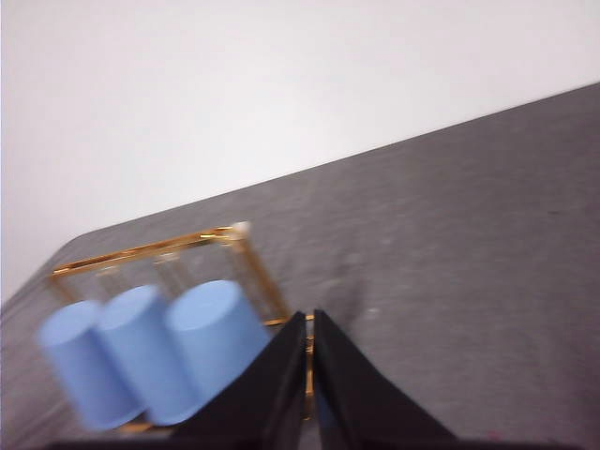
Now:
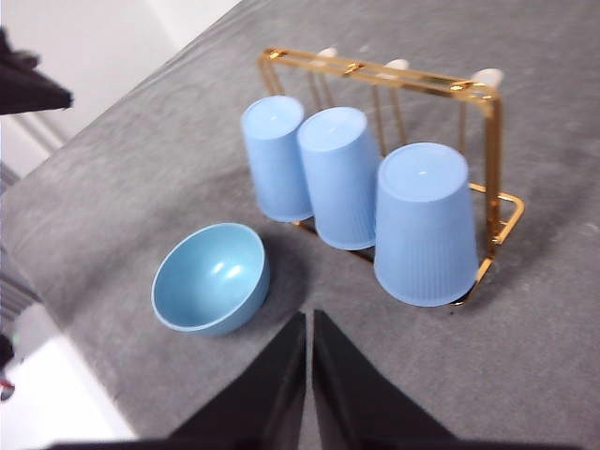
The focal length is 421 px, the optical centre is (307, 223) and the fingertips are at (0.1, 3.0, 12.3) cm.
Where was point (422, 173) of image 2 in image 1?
[207, 303]
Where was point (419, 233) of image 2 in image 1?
[225, 353]
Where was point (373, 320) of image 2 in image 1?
out of view
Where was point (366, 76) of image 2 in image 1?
[145, 253]
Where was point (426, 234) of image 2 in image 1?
[230, 352]
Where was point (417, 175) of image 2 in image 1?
[203, 307]
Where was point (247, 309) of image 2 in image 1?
out of view
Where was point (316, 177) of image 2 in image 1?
[126, 354]
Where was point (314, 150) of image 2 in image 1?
[113, 327]
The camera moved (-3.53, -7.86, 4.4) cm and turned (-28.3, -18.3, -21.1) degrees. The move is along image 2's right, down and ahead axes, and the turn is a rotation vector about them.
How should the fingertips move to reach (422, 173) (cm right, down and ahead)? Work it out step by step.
Match in image 1: (207, 303)
Lens distortion: small
Corrected for the turn = (207, 303) rotated by (28.3, 18.3, 21.1) degrees = (359, 76)
Parallax in y = 76 - 173 = -97 px
Pixels from centre = 76 - 223 = -147 px
Depth = (focal length * move down - pixels from centre * move ahead) / parallax = (421 * (-7.86) - (-147) * 4.4) / (-97) = (-3309.06 - (-646.8)) / (-97) = -2662.26 / (-97) = 27.4 cm
Right of the camera = (x - centre x) * depth / focal length = (422 - 307) * 27.4 / 421 = 7.5 cm
Down from the camera = (y - centre y) * depth / focal length = (173 - 223) * 27.4 / 421 = -3.3 cm
Offset = (right, down, depth) - fingertips = (7.5, -3.3, 27.4) - (0.1, 3.0, 12.3) = (7.4, -6.3, 15.1) cm
Between the fingers? no
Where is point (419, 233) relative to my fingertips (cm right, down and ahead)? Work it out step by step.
Match in image 1: (225, 353)
Lens distortion: small
Corrected for the turn = (225, 353) rotated by (28.3, 18.3, 21.1) degrees = (359, 130)
Parallax in y = 130 - 233 = -103 px
Pixels from centre = 130 - 223 = -93 px
Depth = (focal length * move down - pixels from centre * move ahead) / parallax = (421 * (-7.86) - (-93) * 4.4) / (-103) = (-3309.06 - (-409.2)) / (-103) = -2899.86 / (-103) = 28.2 cm
Right of the camera = (x - centre x) * depth / focal length = (419 - 307) * 28.2 / 421 = 7.5 cm
Down from the camera = (y - centre y) * depth / focal length = (233 - 223) * 28.2 / 421 = 0.7 cm
Offset = (right, down, depth) - fingertips = (7.5, 0.7, 28.2) - (0.1, 3.0, 12.3) = (7.4, -2.3, 15.9) cm
Between the fingers? no
